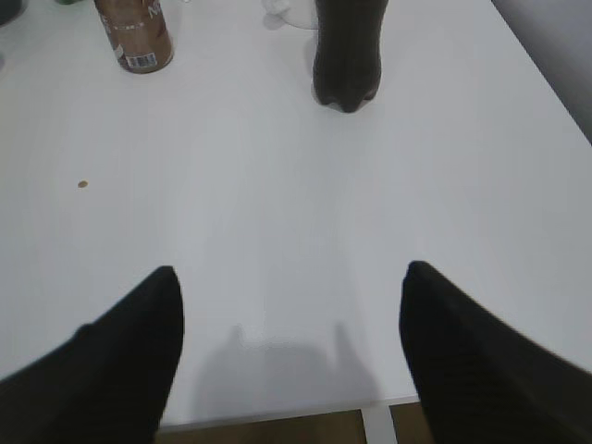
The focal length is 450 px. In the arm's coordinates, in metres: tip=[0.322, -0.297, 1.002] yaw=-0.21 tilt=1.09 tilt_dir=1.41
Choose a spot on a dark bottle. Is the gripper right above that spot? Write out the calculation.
Dark bottle: pixel (347, 52)
Spot straight below the gripper: (320, 436)
Error right in the image ≈ 0.036 m
Error up in the image ≈ 0.251 m
Image right, in the arm's axes = (cos(yaw), sin(yaw)) = (cos(-0.21), sin(-0.21)) = (0.978, -0.208)
Image up, in the arm's axes = (-sin(yaw), cos(yaw)) = (0.208, 0.978)
Move = error right · image right + error up · image up = 0.036 · (0.978, -0.208) + 0.251 · (0.208, 0.978) = (0.087, 0.238) m
Target = tip + move = (0.322, -0.297) + (0.087, 0.238) = (0.409, -0.059) m
Distance to move = √(0.087² + 0.238²) = 0.253 m
Lined up (within 0.02 m)? 0.253 ≥ 0.02, so no
